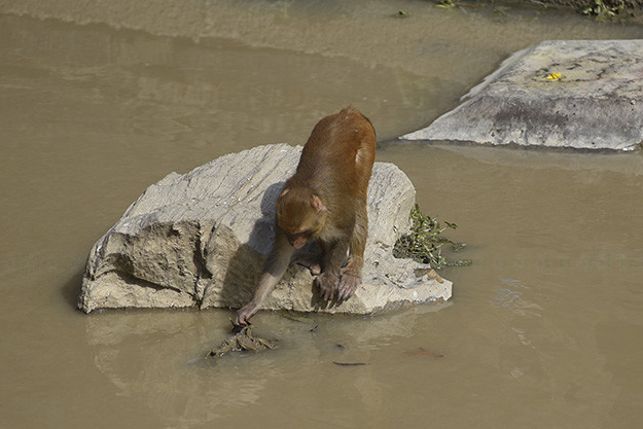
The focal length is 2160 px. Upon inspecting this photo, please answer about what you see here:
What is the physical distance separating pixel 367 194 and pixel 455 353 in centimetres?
159

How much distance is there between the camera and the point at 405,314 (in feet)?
31.2

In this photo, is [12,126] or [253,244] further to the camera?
[12,126]

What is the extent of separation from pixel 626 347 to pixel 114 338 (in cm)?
221

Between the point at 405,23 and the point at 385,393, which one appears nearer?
the point at 385,393

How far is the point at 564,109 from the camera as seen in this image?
42.4 feet

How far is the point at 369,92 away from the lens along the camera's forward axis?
14.6 metres

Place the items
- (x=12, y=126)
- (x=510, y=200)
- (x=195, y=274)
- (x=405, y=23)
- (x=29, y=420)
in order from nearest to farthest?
(x=29, y=420), (x=195, y=274), (x=510, y=200), (x=12, y=126), (x=405, y=23)

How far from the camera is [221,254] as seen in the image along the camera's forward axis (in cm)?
950

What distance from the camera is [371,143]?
32.5 feet

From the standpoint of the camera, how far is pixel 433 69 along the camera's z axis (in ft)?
50.0

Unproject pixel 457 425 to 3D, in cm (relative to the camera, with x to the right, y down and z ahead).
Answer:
(50, 78, 794)

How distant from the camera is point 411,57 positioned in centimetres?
1567

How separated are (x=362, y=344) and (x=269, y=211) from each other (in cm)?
97

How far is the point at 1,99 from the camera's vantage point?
1449 centimetres

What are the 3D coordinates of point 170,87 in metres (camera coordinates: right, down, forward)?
(-1.03, -0.86, 14.83)

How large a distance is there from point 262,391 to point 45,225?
122 inches

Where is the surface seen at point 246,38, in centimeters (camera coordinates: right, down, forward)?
(-57, -134, 1659)

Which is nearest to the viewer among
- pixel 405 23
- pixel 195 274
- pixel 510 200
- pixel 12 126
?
pixel 195 274

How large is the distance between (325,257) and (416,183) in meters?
2.73

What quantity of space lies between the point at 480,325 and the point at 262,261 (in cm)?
98

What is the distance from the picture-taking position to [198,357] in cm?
906

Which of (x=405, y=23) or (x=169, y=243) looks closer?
(x=169, y=243)
